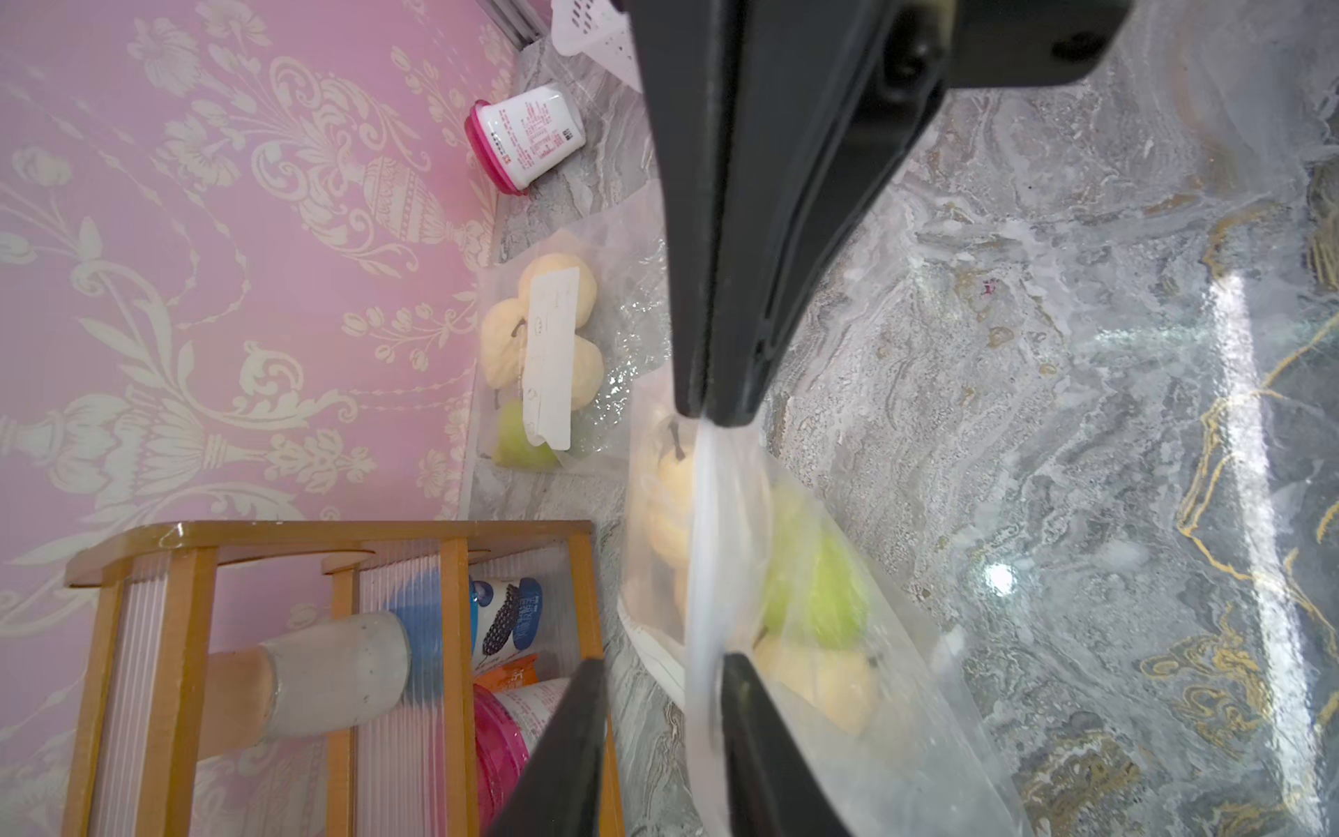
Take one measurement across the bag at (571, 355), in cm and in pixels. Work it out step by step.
Actual size ~ 26.6 cm
Edges: (569, 472), (575, 223)
Size in pixels = sqrt((575 - 569)**2 + (472 - 223)**2) = 249 px
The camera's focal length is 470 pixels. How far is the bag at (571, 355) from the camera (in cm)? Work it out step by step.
Depth = focal length * actual size / size in pixels = 470 * 26.6 / 249 = 50.2 cm
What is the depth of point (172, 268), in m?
0.359
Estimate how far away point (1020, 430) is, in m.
0.308
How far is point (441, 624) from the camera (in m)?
0.309
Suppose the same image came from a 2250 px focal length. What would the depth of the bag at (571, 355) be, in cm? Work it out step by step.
Depth = focal length * actual size / size in pixels = 2250 * 26.6 / 249 = 240.4 cm
